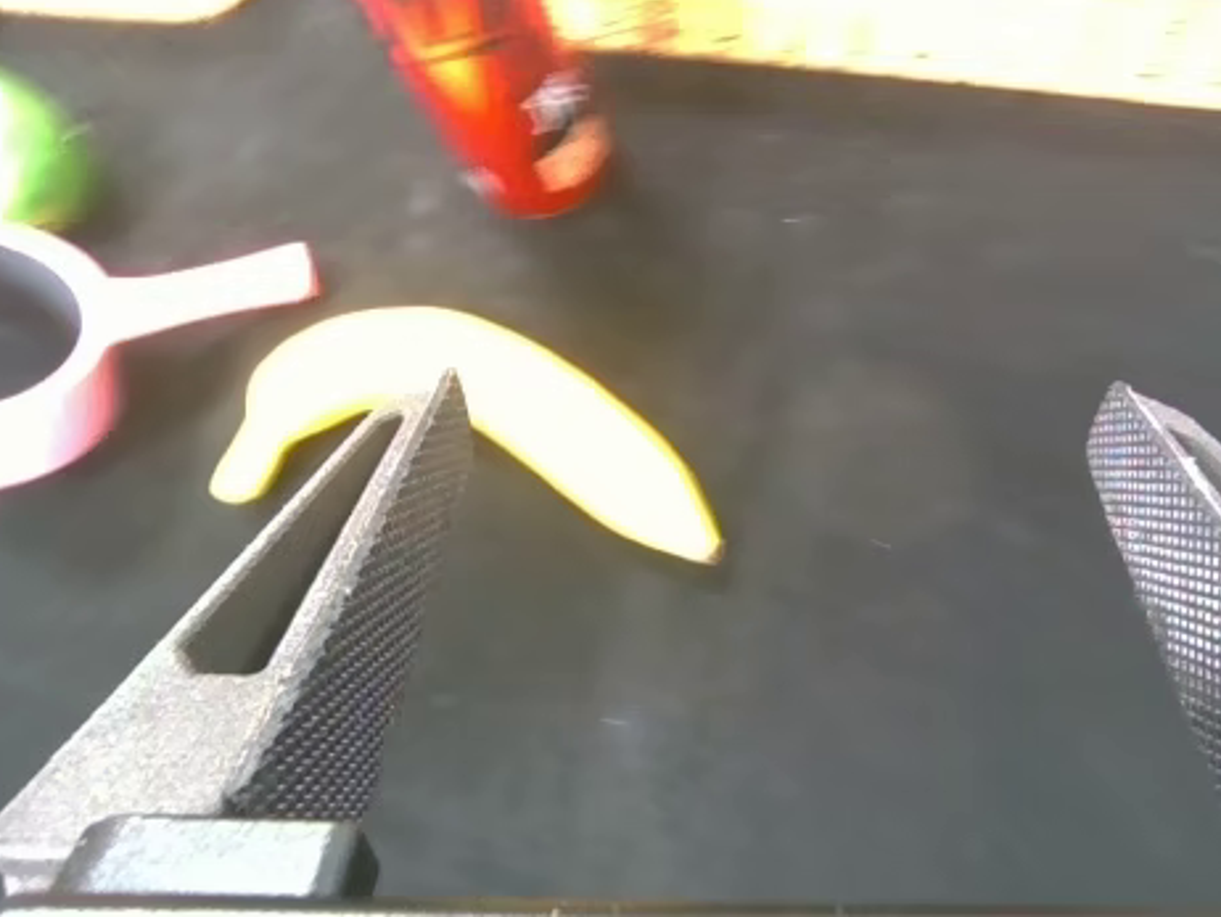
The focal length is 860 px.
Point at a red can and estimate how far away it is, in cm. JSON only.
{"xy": [461, 19], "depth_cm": 26.2}
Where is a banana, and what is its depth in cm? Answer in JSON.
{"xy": [371, 358], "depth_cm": 31.5}
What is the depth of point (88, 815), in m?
0.069
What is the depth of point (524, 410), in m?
0.299
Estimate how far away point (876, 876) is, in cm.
26.1
